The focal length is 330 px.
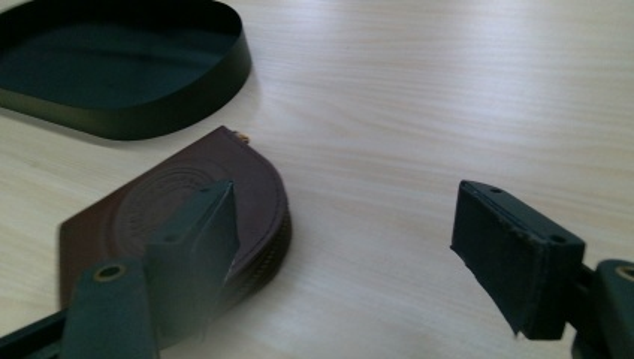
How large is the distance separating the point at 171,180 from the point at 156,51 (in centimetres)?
19.9

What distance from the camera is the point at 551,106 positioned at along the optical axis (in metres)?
0.21

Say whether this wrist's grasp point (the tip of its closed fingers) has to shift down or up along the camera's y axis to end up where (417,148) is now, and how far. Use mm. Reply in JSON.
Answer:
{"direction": "up", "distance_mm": 26}

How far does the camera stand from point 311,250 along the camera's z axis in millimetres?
170

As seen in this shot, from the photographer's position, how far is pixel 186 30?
324mm

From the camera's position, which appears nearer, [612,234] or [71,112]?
[612,234]

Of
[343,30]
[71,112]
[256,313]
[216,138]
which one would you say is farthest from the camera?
[343,30]

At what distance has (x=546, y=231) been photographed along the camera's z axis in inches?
2.73

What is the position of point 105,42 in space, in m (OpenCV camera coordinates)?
(-0.216, -0.139, 0.329)

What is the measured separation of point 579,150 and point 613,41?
12.7 centimetres

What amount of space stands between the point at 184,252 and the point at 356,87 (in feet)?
0.68

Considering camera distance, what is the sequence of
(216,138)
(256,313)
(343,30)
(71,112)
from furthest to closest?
(343,30), (71,112), (216,138), (256,313)

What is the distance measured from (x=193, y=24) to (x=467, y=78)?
10.24 inches

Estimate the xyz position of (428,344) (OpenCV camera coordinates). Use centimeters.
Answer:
(4.8, 7.1, 13.8)

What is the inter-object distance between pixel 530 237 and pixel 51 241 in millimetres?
234

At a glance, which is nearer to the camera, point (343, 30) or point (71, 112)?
point (71, 112)

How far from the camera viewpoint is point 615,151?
0.19 m

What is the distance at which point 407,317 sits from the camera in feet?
0.48

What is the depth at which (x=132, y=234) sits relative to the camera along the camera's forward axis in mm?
151

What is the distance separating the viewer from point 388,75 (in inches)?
9.91

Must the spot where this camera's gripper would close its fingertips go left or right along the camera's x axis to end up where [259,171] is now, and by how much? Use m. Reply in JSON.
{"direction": "left", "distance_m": 0.038}

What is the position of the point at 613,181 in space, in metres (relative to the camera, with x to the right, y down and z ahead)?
(0.162, 0.001, 0.176)

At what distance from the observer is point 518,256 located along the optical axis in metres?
0.07

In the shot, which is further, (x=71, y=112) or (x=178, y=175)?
(x=71, y=112)

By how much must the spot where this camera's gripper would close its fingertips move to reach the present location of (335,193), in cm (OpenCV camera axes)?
(0.2, 0.2, 7.8)

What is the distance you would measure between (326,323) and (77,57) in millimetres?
348

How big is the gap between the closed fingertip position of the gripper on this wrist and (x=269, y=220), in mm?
49
